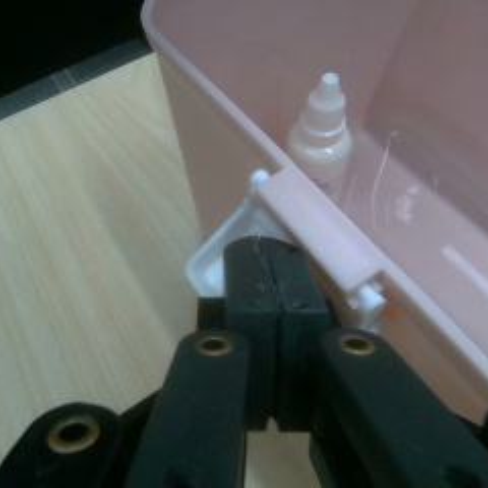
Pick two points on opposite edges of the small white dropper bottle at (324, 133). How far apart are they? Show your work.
Physical size ≈ 2.7 cm
Edge pixels: (294, 124), (350, 142)
Apparent size = sqrt((350 - 294)^2 + (142 - 124)^2) = 59 px
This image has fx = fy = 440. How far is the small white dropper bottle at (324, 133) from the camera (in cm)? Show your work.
Depth = focal length * physical size / apparent size = 440 * 2.7 / 59 = 20.1 cm
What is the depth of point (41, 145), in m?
0.295
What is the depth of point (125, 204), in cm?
26.4
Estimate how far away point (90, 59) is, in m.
0.452
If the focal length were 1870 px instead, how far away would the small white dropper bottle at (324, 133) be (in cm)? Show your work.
Depth = focal length * physical size / apparent size = 1870 * 2.7 / 59 = 85.6 cm
